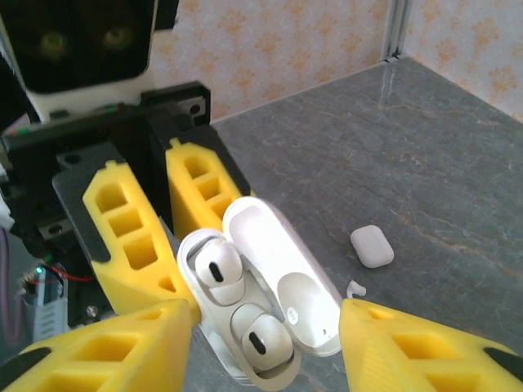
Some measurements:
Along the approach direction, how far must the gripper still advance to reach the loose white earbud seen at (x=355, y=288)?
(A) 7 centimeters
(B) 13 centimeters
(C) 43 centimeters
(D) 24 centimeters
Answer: (D)
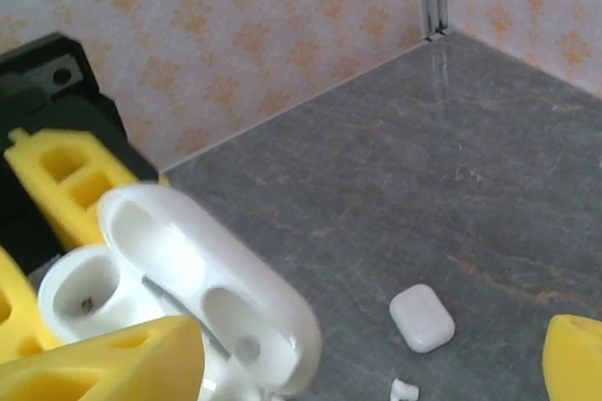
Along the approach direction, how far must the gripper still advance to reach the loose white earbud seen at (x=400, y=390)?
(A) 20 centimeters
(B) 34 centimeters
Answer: (A)
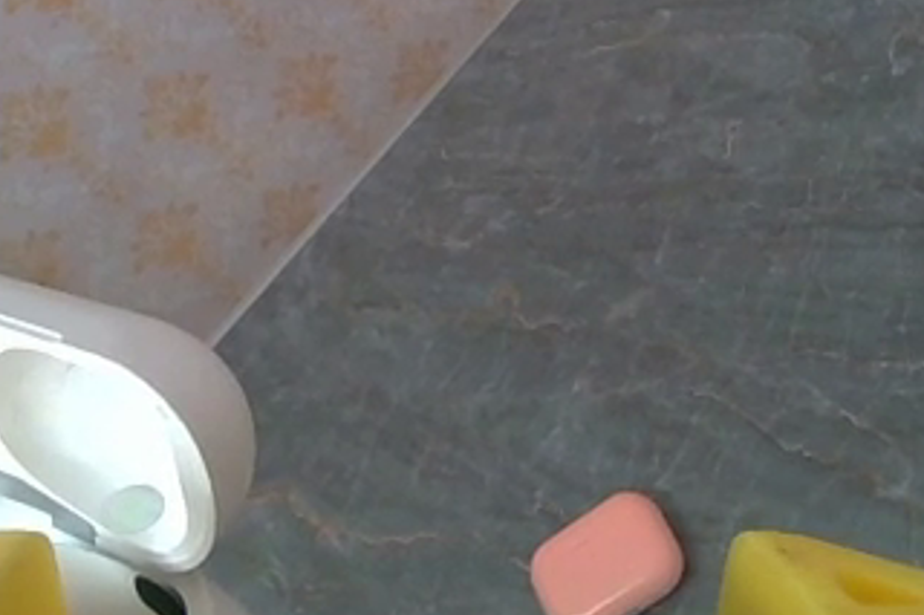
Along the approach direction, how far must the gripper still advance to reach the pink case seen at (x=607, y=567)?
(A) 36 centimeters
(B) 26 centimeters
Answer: (B)
